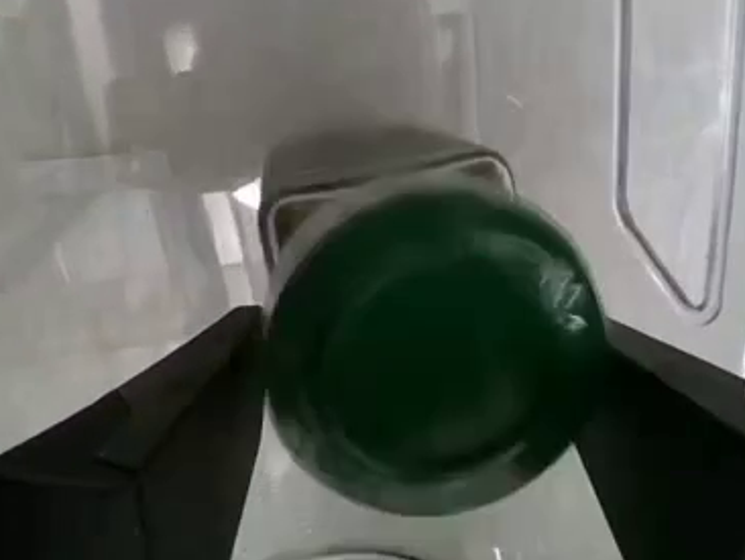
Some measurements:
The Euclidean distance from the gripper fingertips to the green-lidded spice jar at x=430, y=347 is 27mm.
